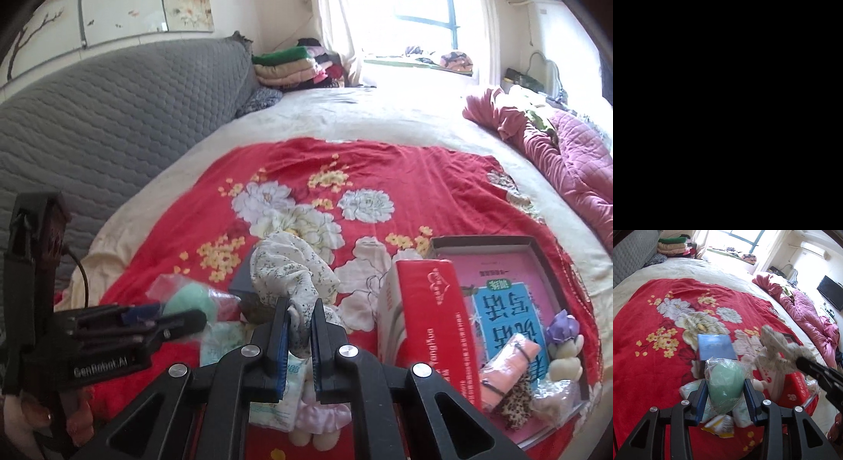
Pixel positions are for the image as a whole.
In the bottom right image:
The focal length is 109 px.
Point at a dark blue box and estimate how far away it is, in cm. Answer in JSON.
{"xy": [715, 347], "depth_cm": 22.0}
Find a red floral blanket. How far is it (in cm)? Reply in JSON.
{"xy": [639, 371], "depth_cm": 17.2}
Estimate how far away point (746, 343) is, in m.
0.341
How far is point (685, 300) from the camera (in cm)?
38.4
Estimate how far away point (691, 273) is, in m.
0.614
